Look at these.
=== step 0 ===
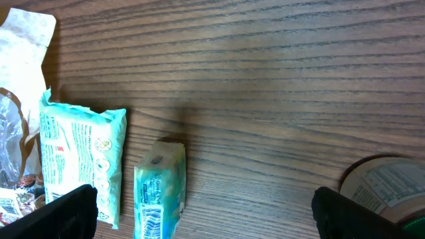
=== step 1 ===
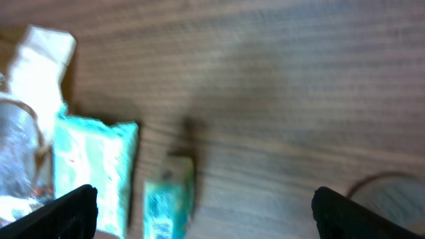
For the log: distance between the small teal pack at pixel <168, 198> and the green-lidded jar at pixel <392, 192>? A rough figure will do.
15 cm.
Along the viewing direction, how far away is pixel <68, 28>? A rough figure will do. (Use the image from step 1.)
19 cm.
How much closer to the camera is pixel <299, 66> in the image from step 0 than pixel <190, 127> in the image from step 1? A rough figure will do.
3 cm.
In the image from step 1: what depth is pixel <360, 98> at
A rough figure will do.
15 cm.
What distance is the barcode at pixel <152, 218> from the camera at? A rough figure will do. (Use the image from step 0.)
15 cm.
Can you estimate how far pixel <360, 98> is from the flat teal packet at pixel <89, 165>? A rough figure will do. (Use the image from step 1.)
22 cm.
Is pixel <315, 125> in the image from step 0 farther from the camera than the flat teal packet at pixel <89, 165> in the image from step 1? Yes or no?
No.
